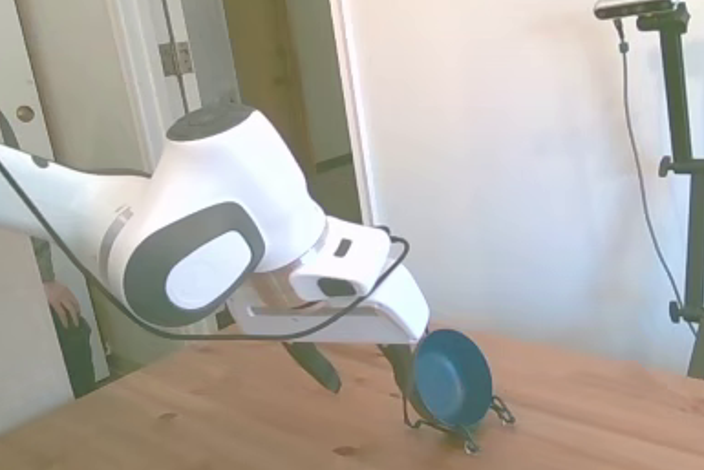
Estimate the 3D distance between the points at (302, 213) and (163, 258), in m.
0.126
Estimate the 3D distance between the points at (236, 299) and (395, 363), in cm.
16.5
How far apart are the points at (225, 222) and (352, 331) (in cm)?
18.8
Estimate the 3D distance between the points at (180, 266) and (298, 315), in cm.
18.0
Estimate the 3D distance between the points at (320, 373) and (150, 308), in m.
0.265
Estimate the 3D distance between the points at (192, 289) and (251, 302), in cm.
15.8
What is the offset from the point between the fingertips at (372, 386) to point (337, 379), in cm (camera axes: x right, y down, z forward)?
-3.8, -0.4, 1.5
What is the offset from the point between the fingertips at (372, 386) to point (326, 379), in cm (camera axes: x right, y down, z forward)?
-4.8, -0.8, -0.2
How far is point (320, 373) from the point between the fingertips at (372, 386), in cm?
5.6
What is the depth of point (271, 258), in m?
0.595
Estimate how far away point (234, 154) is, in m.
0.544
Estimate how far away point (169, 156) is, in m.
0.544
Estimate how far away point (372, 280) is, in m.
0.602
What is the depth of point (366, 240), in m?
0.625
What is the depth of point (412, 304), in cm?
63.7
